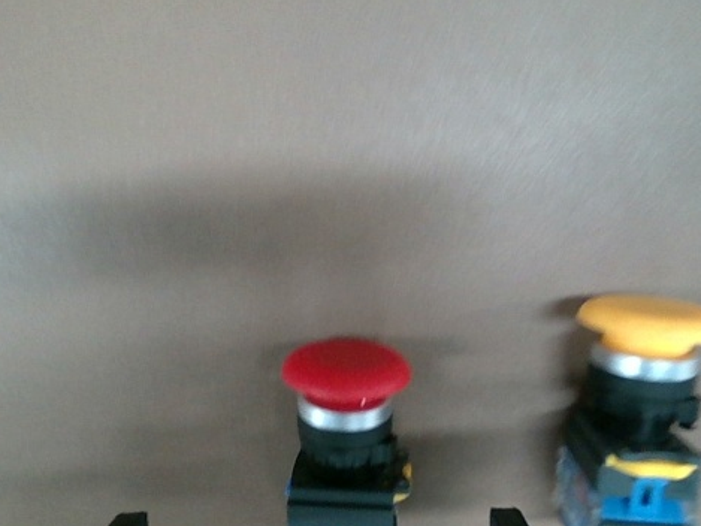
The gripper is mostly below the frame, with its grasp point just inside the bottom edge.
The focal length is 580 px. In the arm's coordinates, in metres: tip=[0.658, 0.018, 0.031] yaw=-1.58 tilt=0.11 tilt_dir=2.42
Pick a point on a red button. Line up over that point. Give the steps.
Red button: at (344, 465)
Spot straight below the gripper: (323, 503)
Offset right in the image ≈ 0.006 m
Offset up in the image ≈ 0.012 m
Image right, in the arm's axes = (cos(yaw), sin(yaw)) = (cos(-1.58), sin(-1.58)) = (-0.009, -1.000)
Image up, in the arm's axes = (-sin(yaw), cos(yaw)) = (1.000, -0.009)
Move = offset right · image right + offset up · image up = 0.006 · (-0.009, -1.000) + 0.012 · (1.000, -0.009) = (0.012, -0.006) m
New position = tip + move = (0.658, 0.018) + (0.012, -0.006) = (0.670, 0.012) m
Length of the move = √(0.012² + (-0.006)²) = 0.013 m
Lined up to begin with (within 0.02 m)? 0.013 < 0.02, so yes
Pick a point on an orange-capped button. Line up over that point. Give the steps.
Orange-capped button: at (637, 428)
Spot straight below the gripper: (323, 503)
Offset right in the image ≈ 0.089 m
Offset up in the image ≈ 0.026 m
Image right, in the arm's axes = (cos(yaw), sin(yaw)) = (cos(-1.58), sin(-1.58)) = (-0.009, -1.000)
Image up, in the arm's axes = (-sin(yaw), cos(yaw)) = (1.000, -0.009)
Move = offset right · image right + offset up · image up = 0.089 · (-0.009, -1.000) + 0.026 · (1.000, -0.009) = (0.025, -0.089) m
New position = tip + move = (0.658, 0.018) + (0.025, -0.089) = (0.683, -0.071) m
Length of the move = √(0.025² + (-0.089)²) = 0.092 m
Lined up to begin with (within 0.02 m)? 0.092 ≥ 0.02, so no
